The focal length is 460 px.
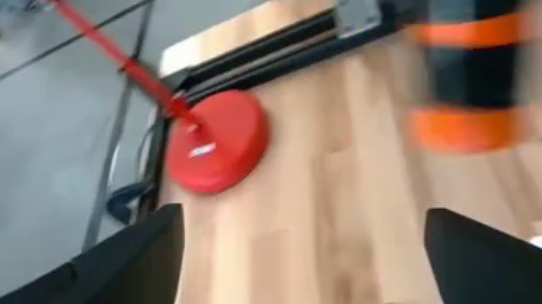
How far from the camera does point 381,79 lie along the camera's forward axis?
1.737ft

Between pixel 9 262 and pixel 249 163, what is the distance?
6.745 ft

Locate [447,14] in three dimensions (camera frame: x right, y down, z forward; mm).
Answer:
(54, -42, 138)

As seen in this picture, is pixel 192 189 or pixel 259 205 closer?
pixel 259 205

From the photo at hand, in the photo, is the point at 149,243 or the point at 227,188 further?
the point at 227,188

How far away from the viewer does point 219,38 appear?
0.736 meters

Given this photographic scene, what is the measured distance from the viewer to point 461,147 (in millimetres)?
165

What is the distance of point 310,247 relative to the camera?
1.487 ft

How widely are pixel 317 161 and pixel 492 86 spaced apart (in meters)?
0.364

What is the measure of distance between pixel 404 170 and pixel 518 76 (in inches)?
12.32

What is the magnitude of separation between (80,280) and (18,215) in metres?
2.582

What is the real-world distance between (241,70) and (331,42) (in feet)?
0.452

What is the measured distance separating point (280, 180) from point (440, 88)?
1.224 ft

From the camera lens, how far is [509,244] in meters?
0.084

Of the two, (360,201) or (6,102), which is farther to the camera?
(6,102)

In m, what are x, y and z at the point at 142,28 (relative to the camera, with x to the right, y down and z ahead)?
(-0.809, -0.773, 2.816)

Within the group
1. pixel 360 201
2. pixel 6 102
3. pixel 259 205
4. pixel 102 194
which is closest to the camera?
pixel 360 201

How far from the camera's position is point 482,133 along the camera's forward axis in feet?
0.518

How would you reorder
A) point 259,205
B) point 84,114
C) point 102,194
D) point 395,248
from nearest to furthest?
1. point 395,248
2. point 259,205
3. point 102,194
4. point 84,114

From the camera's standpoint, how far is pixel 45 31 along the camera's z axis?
3.477 meters

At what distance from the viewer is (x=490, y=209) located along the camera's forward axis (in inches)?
15.40

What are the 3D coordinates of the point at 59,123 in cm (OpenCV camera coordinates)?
(-123.6, -16.4, 261.8)

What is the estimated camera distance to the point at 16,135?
2.787 meters
